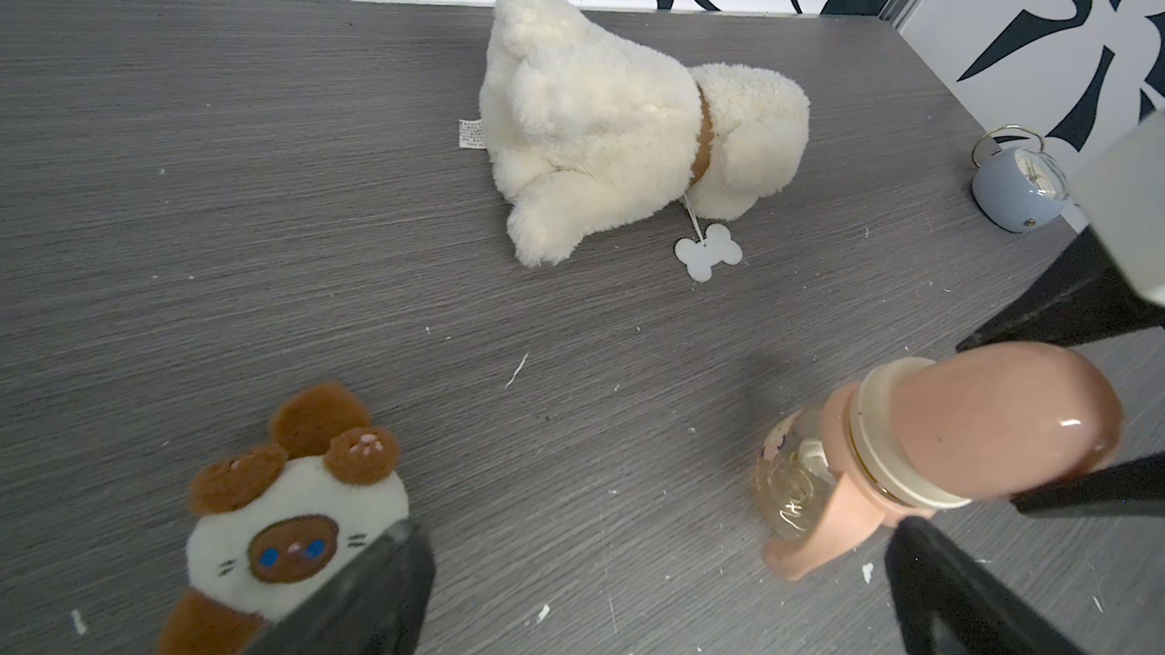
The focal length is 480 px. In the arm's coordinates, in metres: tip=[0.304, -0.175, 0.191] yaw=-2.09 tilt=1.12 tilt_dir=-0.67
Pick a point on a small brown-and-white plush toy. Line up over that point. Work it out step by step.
Small brown-and-white plush toy: pixel (301, 501)
Going straight down, the gripper lands at: (541, 605)
Offset right in the image ≈ -0.104 m
Offset up in the image ≈ 0.028 m
Image right, in the arm's axes = (cos(yaw), sin(yaw)) = (cos(-2.09), sin(-2.09)) = (-0.496, -0.868)
Image up, in the arm's axes = (-sin(yaw), cos(yaw)) = (0.868, -0.496)
Move = offset right × image right + offset up × image up = -0.104 × (-0.496, -0.868) + 0.028 × (0.868, -0.496) = (0.076, 0.076) m
Target = tip + move = (0.304, -0.175) + (0.076, 0.076) = (0.380, -0.099) m
Length of the move = √(0.076² + 0.076²) = 0.107 m
Lined up already (within 0.02 m)? 0.107 ≥ 0.02, so no
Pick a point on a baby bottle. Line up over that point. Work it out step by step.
Baby bottle: pixel (931, 436)
Going straight down, the gripper lands at: (541, 605)
Offset right in the image ≈ 0.116 m
Offset up in the image ≈ 0.042 m
Image right, in the arm's axes = (cos(yaw), sin(yaw)) = (cos(-2.09), sin(-2.09)) = (-0.496, -0.868)
Image up, in the arm's axes = (-sin(yaw), cos(yaw)) = (0.868, -0.496)
Move = offset right × image right + offset up × image up = 0.116 × (-0.496, -0.868) + 0.042 × (0.868, -0.496) = (-0.021, -0.122) m
Target = tip + move = (0.304, -0.175) + (-0.021, -0.122) = (0.283, -0.297) m
Length of the move = √((-0.021)² + (-0.122)²) = 0.124 m
Lined up already (within 0.02 m)? 0.124 ≥ 0.02, so no
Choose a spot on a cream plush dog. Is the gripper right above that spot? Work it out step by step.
Cream plush dog: pixel (616, 128)
Going straight down, the gripper lands at: (541, 605)
Offset right in the image ≈ 0.003 m
Offset up in the image ≈ 0.220 m
Image right, in the arm's axes = (cos(yaw), sin(yaw)) = (cos(-2.09), sin(-2.09)) = (-0.496, -0.868)
Image up, in the arm's axes = (-sin(yaw), cos(yaw)) = (0.868, -0.496)
Move = offset right × image right + offset up × image up = 0.003 × (-0.496, -0.868) + 0.220 × (0.868, -0.496) = (0.189, -0.112) m
Target = tip + move = (0.304, -0.175) + (0.189, -0.112) = (0.493, -0.287) m
Length of the move = √(0.189² + (-0.112)²) = 0.220 m
Lined up (within 0.02 m)? 0.220 ≥ 0.02, so no
